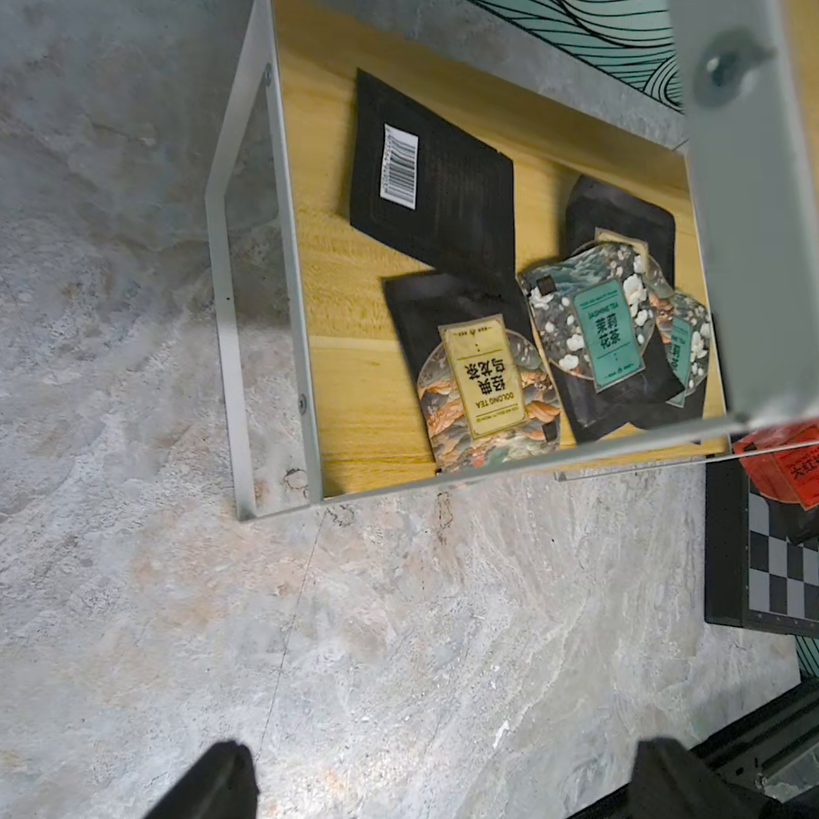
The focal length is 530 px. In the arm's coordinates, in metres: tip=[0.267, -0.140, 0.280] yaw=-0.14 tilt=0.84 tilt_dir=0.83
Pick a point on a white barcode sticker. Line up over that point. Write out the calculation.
White barcode sticker: at (399, 159)
Going straight down, the gripper lands at: (202, 634)
Offset right in the image ≈ 0.037 m
Offset up in the image ≈ 0.200 m
Image right, in the arm's axes = (cos(yaw), sin(yaw)) = (cos(-0.14), sin(-0.14)) = (0.990, -0.140)
Image up, in the arm's axes = (-sin(yaw), cos(yaw)) = (0.140, 0.990)
Move = offset right × image right + offset up × image up = 0.037 × (0.990, -0.140) + 0.200 × (0.140, 0.990) = (0.065, 0.193) m
Goal = tip + move = (0.267, -0.140) + (0.065, 0.193) = (0.332, 0.053) m
Length of the move = √(0.065² + 0.193²) = 0.204 m
Already lined up (within 0.02 m)? 0.204 ≥ 0.02, so no
